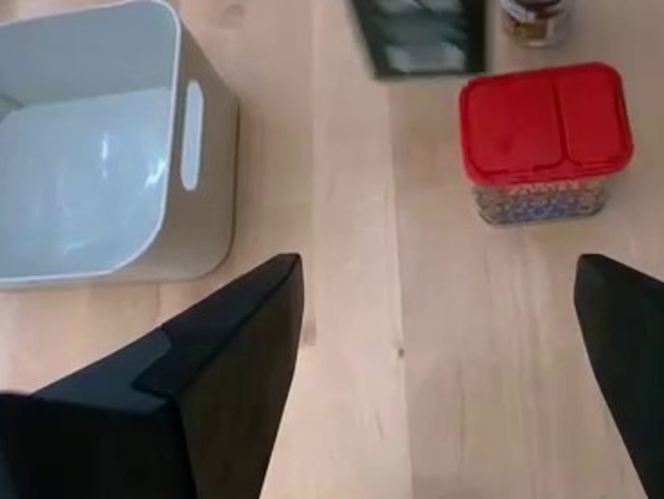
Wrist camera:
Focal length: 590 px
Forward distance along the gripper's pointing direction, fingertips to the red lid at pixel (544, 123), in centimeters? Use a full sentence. For the fingertips to be even with the red lid at pixel (544, 123), the arm must advance 12.9 cm.
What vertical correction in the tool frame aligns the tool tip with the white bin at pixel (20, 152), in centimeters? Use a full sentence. For the arm to point straight at the white bin at pixel (20, 152), its up/down shift in the gripper frame is 5.4 cm down.
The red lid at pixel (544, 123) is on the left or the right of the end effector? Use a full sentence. Compared with the jaws, the red lid at pixel (544, 123) is off to the right.
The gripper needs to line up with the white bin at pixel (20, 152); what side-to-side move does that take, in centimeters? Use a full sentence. The left-right offset of the white bin at pixel (20, 152) with respect to the end effector is 25.2 cm left.
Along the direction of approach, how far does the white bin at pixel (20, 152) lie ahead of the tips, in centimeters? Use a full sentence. In the gripper's forward direction, the gap from the tips to the white bin at pixel (20, 152) measures 26.7 cm.
